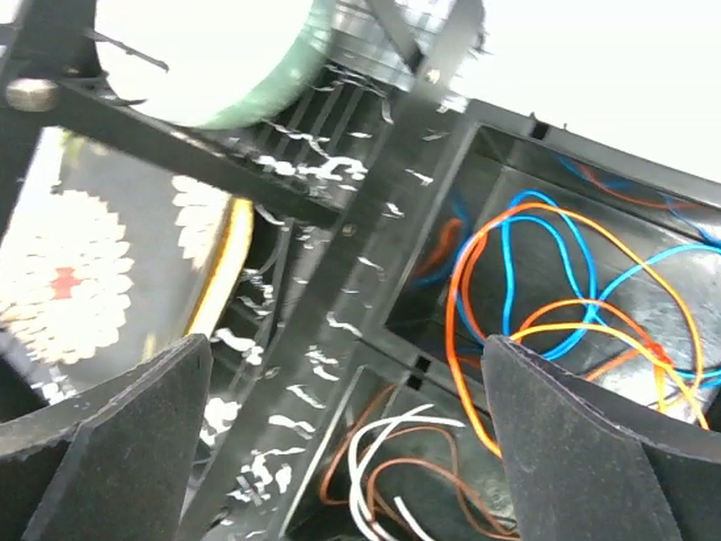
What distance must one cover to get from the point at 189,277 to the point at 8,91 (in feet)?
0.749

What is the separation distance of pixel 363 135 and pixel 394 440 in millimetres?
194

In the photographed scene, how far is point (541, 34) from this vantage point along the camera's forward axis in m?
0.314

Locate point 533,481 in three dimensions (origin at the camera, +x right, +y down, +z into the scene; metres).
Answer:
(0.037, 0.045, 0.108)

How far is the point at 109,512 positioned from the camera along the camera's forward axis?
8.5 centimetres

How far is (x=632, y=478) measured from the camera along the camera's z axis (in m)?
0.071

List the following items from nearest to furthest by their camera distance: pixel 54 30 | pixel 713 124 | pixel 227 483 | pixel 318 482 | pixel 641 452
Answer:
pixel 641 452
pixel 54 30
pixel 318 482
pixel 713 124
pixel 227 483

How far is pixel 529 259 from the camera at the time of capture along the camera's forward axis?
0.945 feet

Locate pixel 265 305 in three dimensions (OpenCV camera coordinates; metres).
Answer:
(-0.066, 0.025, 0.360)

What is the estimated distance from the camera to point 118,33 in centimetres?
31.3

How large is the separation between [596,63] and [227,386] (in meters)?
0.324

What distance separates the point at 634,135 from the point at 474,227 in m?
0.111

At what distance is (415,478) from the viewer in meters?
0.308

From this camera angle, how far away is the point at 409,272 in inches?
9.36

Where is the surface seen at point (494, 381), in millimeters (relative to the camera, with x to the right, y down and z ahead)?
(36, 30, 139)

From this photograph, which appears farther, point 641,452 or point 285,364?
point 285,364

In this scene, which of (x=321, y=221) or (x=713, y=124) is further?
(x=713, y=124)

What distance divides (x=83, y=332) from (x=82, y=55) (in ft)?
0.966

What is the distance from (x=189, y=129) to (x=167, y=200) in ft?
0.177

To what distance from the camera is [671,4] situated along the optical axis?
0.232 meters

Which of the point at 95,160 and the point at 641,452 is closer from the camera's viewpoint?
the point at 641,452

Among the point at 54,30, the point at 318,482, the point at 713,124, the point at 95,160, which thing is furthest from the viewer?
the point at 95,160

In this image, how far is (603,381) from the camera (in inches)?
10.54
